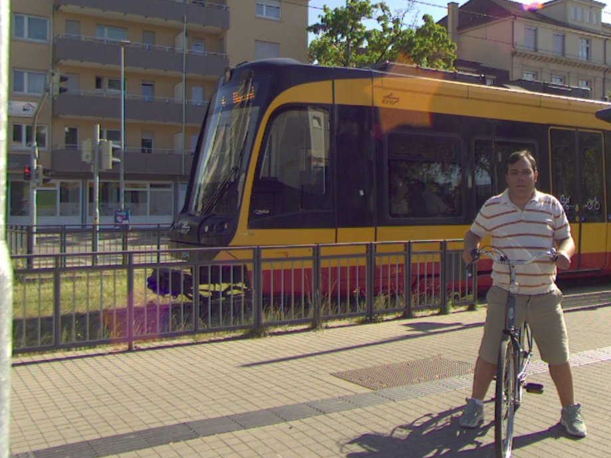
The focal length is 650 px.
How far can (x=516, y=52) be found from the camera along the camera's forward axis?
53.2 m

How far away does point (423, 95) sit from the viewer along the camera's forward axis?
9.49 m

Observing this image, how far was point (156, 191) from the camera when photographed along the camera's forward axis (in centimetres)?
783

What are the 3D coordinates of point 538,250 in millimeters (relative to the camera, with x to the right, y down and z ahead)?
(1417, 123, 4008)

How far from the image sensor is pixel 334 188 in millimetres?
8674

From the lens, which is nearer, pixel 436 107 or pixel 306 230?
pixel 306 230

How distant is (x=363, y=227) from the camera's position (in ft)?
29.3

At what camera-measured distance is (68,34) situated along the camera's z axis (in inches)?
1312

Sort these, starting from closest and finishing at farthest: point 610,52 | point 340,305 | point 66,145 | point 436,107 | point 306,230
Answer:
1. point 306,230
2. point 340,305
3. point 436,107
4. point 66,145
5. point 610,52

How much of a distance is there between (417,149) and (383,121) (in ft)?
2.58

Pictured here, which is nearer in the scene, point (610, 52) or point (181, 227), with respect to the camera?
point (181, 227)

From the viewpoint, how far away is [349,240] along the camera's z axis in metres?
8.79

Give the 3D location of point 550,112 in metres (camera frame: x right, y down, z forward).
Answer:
(4.14, -1.89, 10.99)

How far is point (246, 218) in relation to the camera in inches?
318

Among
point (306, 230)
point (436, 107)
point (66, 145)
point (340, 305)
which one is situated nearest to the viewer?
point (306, 230)

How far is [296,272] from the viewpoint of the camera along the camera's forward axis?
27.8 ft

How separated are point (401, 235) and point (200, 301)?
9.42 ft

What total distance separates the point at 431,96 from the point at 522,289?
5916mm

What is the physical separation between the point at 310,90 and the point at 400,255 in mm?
2371

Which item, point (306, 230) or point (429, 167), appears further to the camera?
point (429, 167)

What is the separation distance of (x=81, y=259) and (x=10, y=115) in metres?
30.7

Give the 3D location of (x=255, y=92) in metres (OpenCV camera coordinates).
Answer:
(-0.63, -1.66, 8.14)

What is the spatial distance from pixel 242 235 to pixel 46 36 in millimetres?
30762
